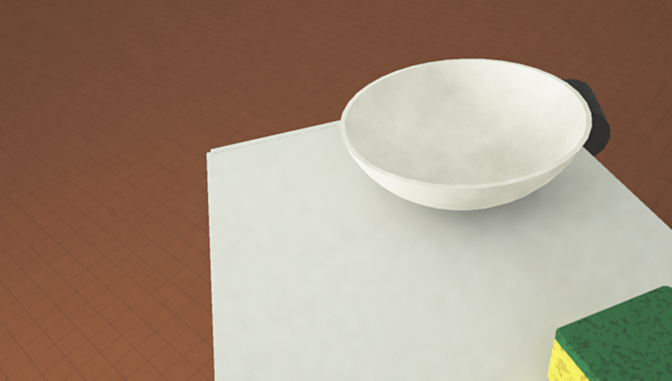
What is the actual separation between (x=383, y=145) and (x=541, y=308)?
0.160m

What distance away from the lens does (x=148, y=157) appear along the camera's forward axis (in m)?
1.637

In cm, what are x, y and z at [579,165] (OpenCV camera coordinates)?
(16.4, -1.7, 36.8)

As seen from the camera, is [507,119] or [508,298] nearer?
[508,298]

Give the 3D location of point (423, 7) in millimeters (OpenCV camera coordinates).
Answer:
(364, -760, 2278)

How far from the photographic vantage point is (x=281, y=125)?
66.24 inches

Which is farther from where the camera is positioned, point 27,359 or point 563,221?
point 27,359

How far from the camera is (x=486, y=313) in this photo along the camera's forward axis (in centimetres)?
28.4

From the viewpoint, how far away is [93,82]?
6.975 feet

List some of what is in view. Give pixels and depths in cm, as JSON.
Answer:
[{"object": "bowl", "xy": [465, 132], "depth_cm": 40.7}]

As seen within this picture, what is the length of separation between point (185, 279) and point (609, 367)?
1.100 meters

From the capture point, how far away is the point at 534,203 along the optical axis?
0.344 metres

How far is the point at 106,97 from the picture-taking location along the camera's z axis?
200.4 cm

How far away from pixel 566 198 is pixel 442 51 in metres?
1.682

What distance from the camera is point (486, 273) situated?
30.5 centimetres

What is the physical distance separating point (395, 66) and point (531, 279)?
5.469 feet

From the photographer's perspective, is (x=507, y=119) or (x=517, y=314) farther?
(x=507, y=119)

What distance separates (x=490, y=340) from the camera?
271mm
